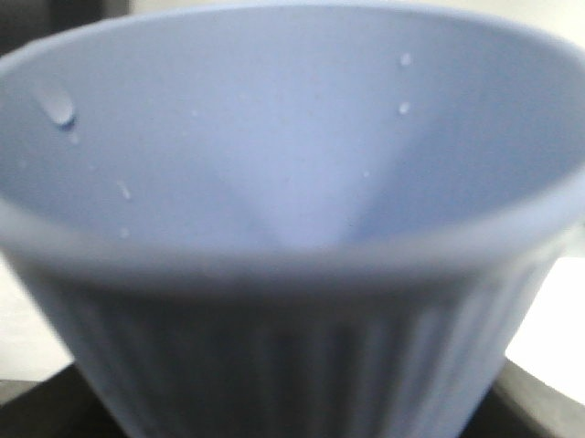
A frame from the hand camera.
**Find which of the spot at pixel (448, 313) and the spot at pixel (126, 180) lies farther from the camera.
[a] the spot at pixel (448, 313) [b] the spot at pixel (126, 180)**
b

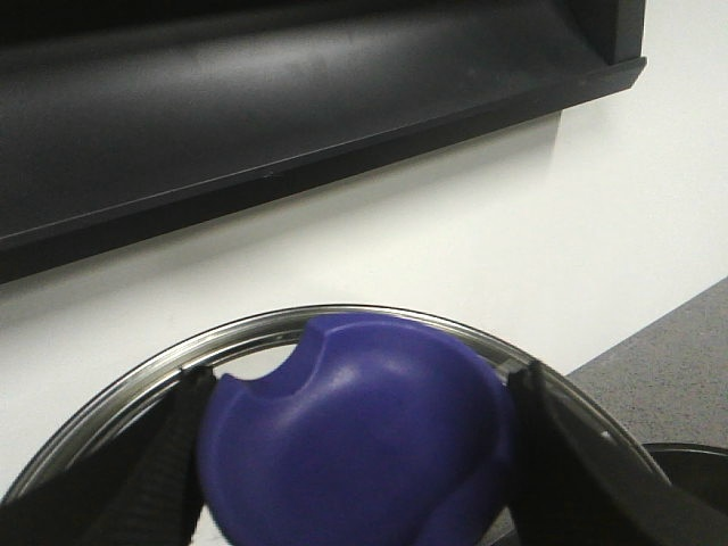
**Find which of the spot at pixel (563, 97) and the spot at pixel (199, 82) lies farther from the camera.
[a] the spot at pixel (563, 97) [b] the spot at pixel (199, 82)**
a

